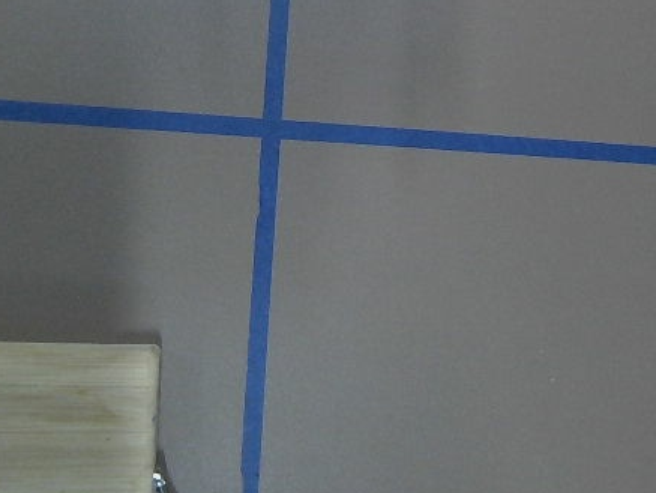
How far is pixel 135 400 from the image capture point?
34.8 cm

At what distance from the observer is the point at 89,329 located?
36.0 cm

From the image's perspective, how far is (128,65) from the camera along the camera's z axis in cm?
35.5

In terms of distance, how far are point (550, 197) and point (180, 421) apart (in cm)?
23.5

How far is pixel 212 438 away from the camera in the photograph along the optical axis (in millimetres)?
372

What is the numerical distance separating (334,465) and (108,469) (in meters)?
0.117

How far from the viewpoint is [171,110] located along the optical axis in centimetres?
36.0

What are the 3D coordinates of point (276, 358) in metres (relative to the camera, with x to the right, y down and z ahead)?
(-0.027, 0.060, 0.374)

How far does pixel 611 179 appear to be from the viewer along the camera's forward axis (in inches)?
15.48

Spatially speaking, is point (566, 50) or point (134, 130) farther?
point (566, 50)

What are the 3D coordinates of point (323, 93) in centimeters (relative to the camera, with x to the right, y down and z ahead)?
(-0.2, -8.2, 37.0)

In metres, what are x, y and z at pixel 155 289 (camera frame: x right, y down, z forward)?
(-0.090, 0.022, 0.364)

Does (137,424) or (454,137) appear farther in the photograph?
(454,137)

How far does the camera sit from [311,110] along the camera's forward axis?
1.211 feet

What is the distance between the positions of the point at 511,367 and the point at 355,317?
0.093 meters

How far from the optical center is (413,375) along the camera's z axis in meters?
0.385

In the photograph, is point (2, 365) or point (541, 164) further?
point (541, 164)

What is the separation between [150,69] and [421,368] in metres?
0.216

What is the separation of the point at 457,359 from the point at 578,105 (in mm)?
158

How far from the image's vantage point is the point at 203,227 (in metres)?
0.365

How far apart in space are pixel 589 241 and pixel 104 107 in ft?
0.901
